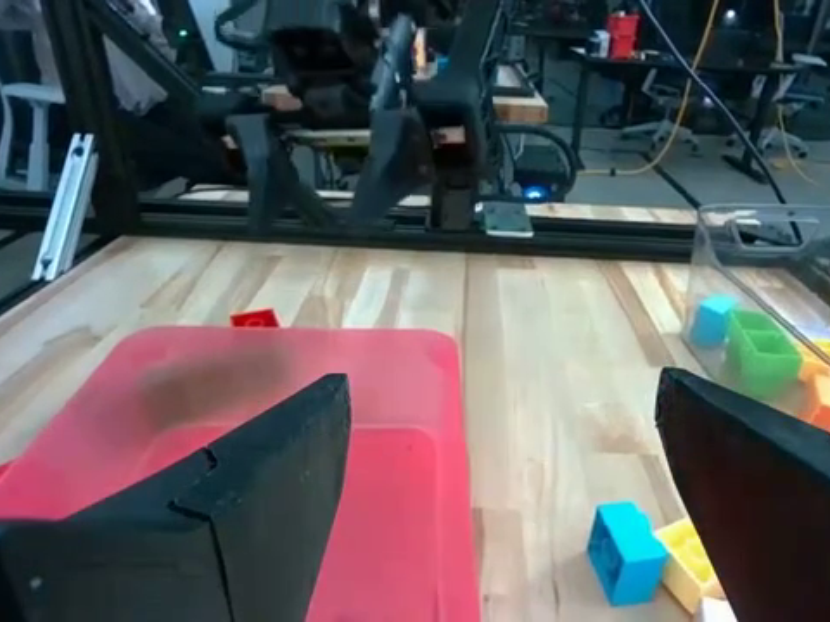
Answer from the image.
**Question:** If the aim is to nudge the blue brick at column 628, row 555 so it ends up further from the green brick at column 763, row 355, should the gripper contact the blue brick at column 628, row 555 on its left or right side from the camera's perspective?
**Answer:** right

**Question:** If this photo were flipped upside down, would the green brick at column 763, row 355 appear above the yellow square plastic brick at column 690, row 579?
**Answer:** no

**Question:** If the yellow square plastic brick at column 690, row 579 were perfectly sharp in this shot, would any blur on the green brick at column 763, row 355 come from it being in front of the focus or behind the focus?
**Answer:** behind the focus

